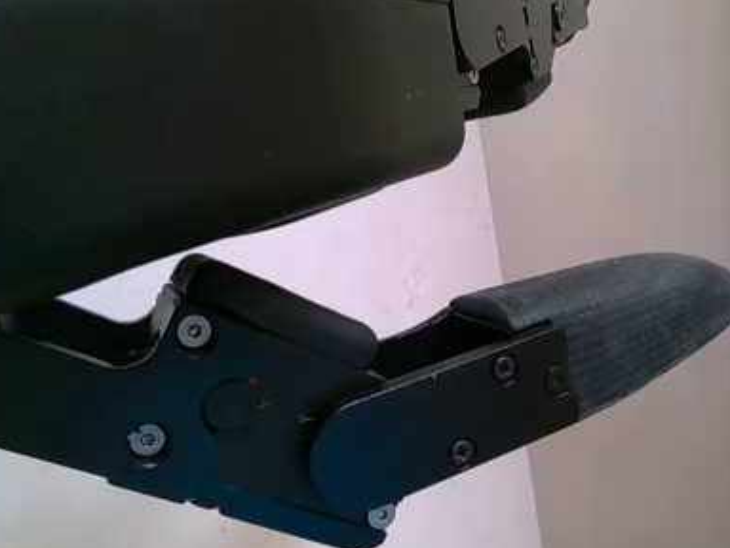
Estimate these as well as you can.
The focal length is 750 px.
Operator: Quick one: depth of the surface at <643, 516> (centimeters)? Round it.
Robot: 73 cm
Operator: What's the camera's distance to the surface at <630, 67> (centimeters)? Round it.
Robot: 60 cm
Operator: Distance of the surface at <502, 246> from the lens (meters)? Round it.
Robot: 0.68 m
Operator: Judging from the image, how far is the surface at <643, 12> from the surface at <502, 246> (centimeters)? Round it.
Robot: 22 cm
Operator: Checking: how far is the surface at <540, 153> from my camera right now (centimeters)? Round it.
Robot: 64 cm
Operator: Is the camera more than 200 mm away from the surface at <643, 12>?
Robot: yes
